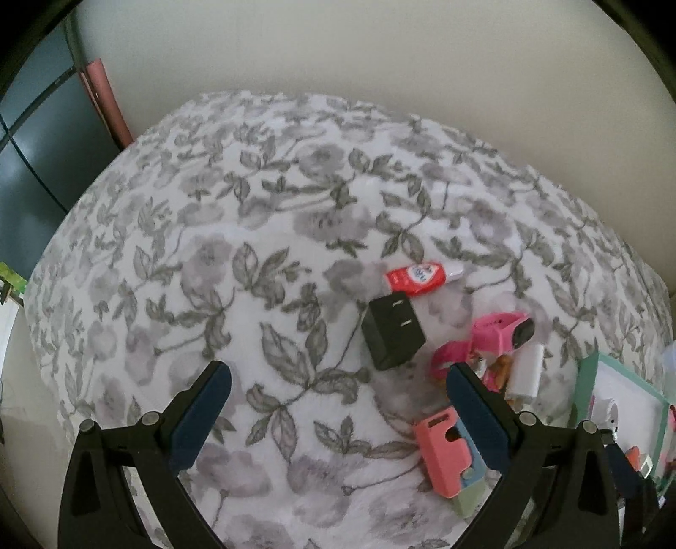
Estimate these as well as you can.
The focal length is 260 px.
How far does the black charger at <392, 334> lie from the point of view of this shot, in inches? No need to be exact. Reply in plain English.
The estimated depth of the black charger at <392, 334> from the camera is 6 inches.
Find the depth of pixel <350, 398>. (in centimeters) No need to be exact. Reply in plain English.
The z-distance from the camera to pixel <350, 398> is 19 centimeters.
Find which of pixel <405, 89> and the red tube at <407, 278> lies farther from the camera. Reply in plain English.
In terms of distance to the camera, between pixel <405, 89> and the red tube at <407, 278> the larger belongs to pixel <405, 89>.
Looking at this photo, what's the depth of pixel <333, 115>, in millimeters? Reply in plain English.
Along the camera's viewing axis, pixel <333, 115> is 356 millimeters out.
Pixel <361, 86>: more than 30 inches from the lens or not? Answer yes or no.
No
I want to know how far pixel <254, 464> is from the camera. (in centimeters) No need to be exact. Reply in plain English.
The distance from the camera to pixel <254, 464> is 16 centimeters.
